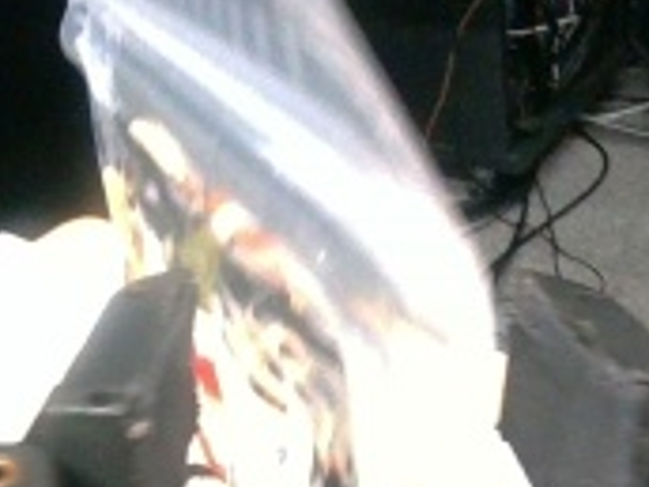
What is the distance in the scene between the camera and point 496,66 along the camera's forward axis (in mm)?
1556

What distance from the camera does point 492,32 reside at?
1524mm

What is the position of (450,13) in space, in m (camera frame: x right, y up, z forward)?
(0.226, 0.415, 1.537)

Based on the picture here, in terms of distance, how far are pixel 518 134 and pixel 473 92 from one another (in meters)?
0.148

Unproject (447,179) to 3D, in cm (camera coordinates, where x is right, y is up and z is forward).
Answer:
(25.2, 13.1, 174.6)

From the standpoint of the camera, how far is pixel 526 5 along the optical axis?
1.644m

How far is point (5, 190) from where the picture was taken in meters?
1.298

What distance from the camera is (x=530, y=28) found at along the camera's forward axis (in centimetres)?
167.0

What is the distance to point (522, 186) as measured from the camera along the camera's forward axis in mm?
1753

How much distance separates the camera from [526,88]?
1.691 meters

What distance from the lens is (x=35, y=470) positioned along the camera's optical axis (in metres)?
0.067
